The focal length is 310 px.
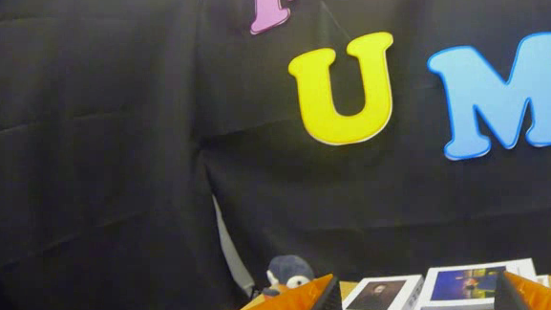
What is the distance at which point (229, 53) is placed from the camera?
3.944 feet

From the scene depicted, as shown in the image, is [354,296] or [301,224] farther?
[301,224]

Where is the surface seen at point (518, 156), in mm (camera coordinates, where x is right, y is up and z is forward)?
(542, -4, 555)

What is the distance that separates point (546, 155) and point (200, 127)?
1.255 meters

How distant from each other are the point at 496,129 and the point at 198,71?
1211 mm

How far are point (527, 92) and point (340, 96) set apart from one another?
1.669 feet

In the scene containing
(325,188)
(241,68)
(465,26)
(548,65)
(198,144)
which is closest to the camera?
(548,65)

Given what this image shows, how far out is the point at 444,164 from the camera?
2.239 feet

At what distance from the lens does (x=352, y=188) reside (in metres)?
0.868

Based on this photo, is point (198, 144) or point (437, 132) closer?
point (437, 132)

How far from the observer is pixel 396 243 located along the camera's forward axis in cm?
79.5

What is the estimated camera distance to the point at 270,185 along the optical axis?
3.566 feet

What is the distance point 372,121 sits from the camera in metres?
0.805

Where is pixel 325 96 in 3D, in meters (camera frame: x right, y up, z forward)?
(0.140, 0.196, 0.904)

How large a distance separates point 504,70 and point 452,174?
1.073 ft

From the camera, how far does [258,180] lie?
1.126 meters

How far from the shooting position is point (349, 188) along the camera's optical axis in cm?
87.7

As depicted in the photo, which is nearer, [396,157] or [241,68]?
[396,157]

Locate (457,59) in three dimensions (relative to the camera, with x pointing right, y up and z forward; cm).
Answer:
(41.9, 27.4, 63.1)

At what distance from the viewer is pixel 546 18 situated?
0.464m

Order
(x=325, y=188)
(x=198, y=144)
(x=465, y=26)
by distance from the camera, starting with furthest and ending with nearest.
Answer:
(x=198, y=144) → (x=325, y=188) → (x=465, y=26)

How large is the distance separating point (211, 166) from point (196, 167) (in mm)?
67

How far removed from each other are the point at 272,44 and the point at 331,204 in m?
0.643
